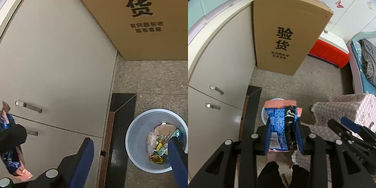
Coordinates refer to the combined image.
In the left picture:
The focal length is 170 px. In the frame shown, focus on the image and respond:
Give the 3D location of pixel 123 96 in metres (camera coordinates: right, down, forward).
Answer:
(0.171, 0.016, 0.980)

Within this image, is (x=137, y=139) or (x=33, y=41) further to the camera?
(x=137, y=139)

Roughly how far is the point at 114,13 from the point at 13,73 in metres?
0.474

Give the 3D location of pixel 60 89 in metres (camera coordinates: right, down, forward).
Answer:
(-0.121, -0.016, 0.606)

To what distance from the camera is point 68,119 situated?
0.649 m

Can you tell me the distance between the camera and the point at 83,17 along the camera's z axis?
0.684 meters

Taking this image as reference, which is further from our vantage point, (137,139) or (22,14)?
(137,139)

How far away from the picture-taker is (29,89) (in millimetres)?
484

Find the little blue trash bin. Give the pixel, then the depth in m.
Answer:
(159,140), 0.733 m

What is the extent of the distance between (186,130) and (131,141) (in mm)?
224

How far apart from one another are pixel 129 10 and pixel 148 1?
0.094 m

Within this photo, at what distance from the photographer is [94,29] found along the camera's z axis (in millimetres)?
764

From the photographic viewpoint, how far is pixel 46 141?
1.774 feet

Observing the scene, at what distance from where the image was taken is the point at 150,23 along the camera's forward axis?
26.08 inches

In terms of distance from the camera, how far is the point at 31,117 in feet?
1.621

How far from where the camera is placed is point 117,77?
1.041 m

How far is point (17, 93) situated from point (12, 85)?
0.095 ft

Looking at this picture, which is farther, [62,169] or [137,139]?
[137,139]

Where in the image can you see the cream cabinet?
(42,82)
